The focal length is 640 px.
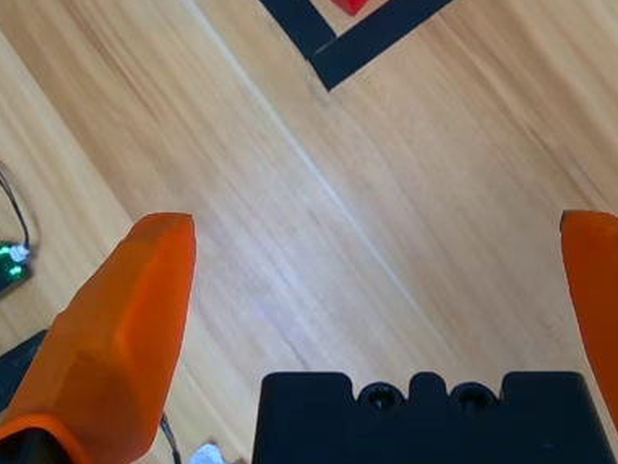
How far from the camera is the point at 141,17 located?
13.09 inches

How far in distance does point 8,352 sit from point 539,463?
1.011 feet

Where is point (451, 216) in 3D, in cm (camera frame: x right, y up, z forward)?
(7.0, 0.8, 30.7)

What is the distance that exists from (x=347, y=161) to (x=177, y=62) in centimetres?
10.3

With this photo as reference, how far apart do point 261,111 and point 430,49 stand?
0.090 m

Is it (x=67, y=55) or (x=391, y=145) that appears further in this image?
(x=67, y=55)

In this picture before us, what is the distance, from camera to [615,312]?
119 mm

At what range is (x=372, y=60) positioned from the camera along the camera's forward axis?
31.4cm

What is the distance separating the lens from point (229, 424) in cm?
32.3

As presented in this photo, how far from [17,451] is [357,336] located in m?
0.236

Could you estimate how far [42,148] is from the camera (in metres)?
0.339

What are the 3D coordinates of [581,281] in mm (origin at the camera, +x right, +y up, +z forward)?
(59, -11, 134)

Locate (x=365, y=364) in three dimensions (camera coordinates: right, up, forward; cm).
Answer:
(2.8, -6.4, 31.3)

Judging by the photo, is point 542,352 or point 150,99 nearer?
point 542,352

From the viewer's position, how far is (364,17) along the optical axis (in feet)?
1.034

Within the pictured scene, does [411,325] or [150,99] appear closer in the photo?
[411,325]

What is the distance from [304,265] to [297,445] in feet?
0.792

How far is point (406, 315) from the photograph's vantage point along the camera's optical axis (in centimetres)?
31.0

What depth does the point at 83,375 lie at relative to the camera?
0.100 meters

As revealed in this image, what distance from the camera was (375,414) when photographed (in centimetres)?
8.0

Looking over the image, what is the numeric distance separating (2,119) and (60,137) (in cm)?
3.4
